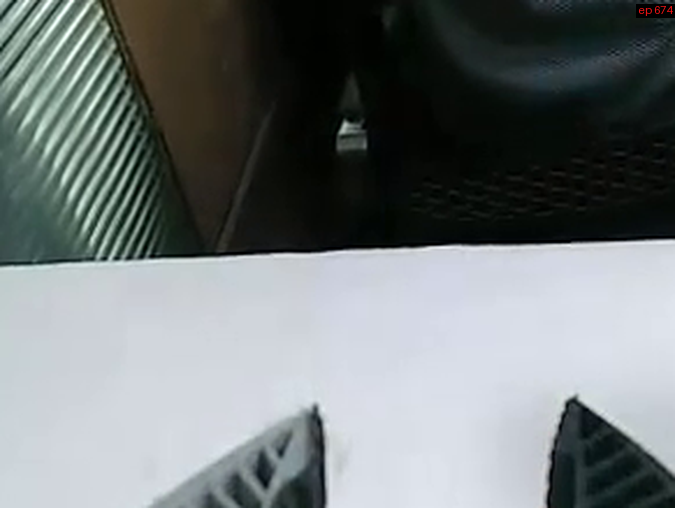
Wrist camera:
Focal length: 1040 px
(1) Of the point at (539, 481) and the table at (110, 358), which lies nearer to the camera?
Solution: I'd say the point at (539, 481).
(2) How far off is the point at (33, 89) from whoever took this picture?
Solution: That's 102.9 cm.
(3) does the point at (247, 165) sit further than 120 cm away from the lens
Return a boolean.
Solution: True
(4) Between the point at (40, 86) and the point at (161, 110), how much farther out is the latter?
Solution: I'd say 24.7 cm.
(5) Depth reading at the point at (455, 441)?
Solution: That's 51.6 cm.
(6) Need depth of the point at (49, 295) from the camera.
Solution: Around 66.2 cm.
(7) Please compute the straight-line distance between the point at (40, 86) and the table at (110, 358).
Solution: That's roughly 51.0 cm.
